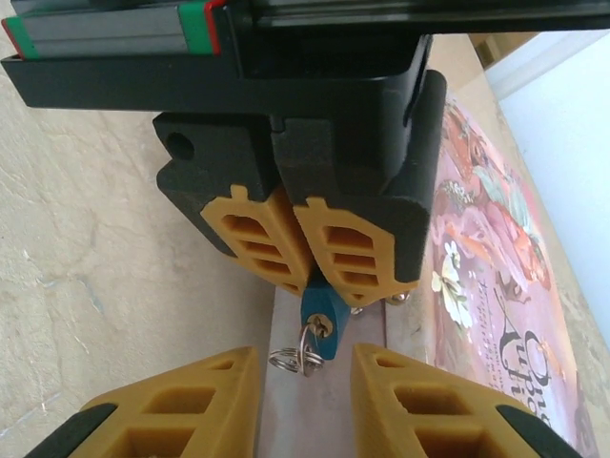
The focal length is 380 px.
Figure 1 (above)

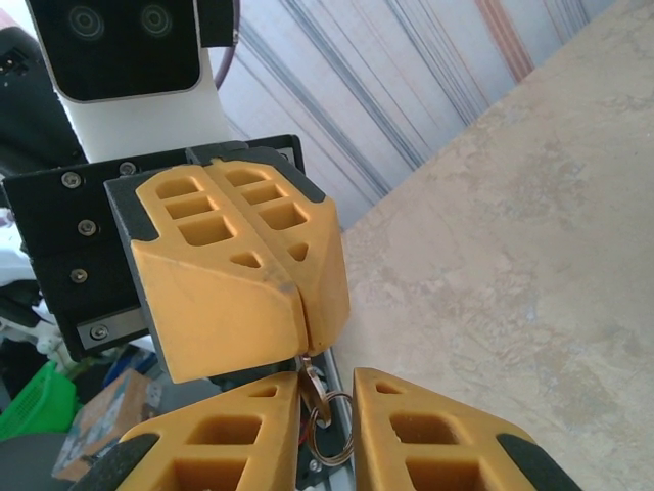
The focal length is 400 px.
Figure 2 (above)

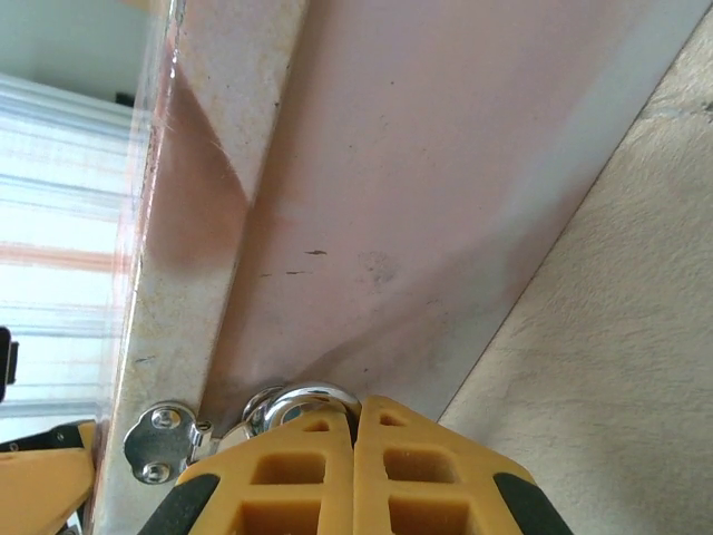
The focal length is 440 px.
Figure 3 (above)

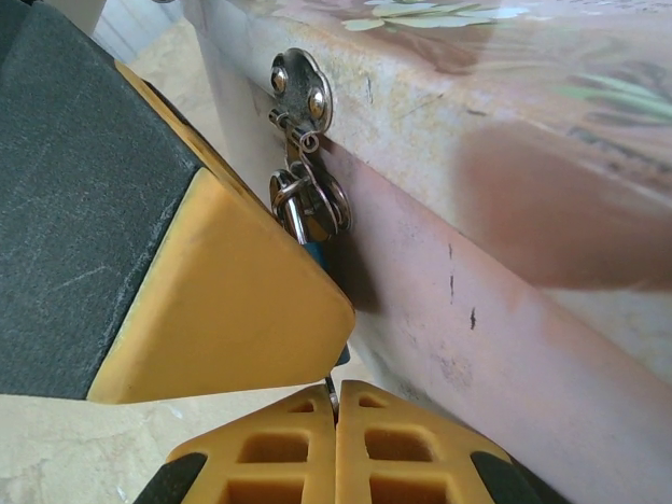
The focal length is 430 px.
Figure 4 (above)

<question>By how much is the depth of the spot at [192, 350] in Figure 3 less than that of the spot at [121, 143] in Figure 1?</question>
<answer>12.2cm.</answer>
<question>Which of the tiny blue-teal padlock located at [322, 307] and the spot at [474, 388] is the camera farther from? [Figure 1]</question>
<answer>The tiny blue-teal padlock located at [322, 307].</answer>
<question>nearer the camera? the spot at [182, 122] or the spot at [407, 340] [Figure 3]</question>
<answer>The spot at [182, 122].</answer>
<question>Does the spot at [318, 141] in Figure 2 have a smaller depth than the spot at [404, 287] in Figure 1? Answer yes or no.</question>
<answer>No.</answer>
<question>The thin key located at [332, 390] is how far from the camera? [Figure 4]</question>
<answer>8.8cm.</answer>
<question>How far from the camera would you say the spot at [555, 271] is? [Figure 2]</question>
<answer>37.9cm.</answer>
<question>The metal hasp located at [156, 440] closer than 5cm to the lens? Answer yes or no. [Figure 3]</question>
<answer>No.</answer>
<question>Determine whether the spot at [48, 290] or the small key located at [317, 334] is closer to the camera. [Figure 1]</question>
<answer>The small key located at [317, 334].</answer>
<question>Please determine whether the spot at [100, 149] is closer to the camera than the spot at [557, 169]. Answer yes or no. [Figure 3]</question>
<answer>No.</answer>
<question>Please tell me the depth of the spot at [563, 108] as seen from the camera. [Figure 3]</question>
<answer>8.3cm.</answer>
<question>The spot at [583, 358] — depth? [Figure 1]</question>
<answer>43.4cm.</answer>
